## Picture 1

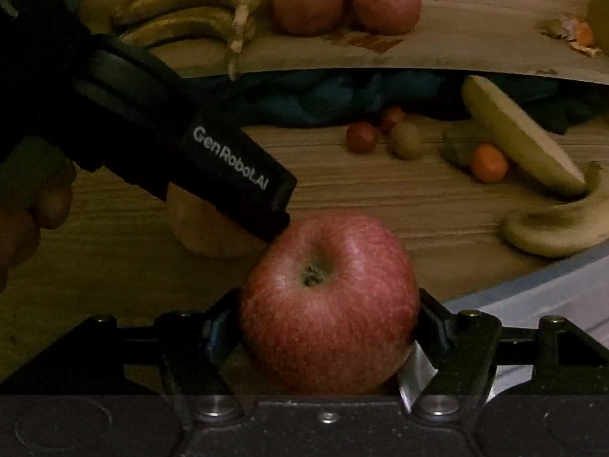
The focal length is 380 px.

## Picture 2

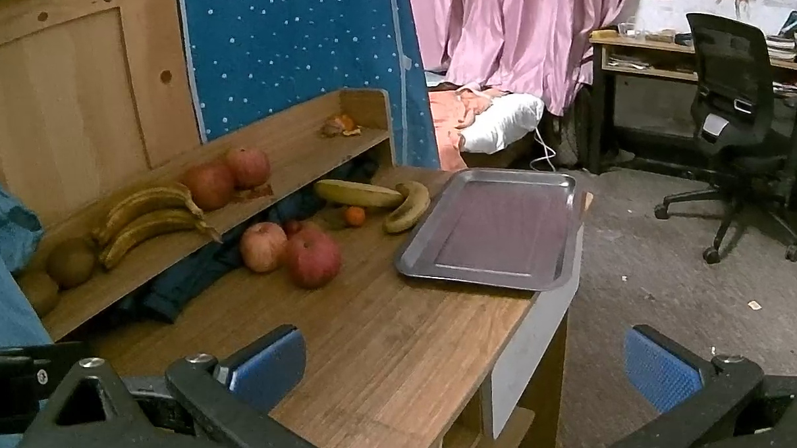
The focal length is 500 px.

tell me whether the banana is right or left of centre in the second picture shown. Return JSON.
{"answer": "left"}

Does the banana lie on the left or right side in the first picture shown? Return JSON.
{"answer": "right"}

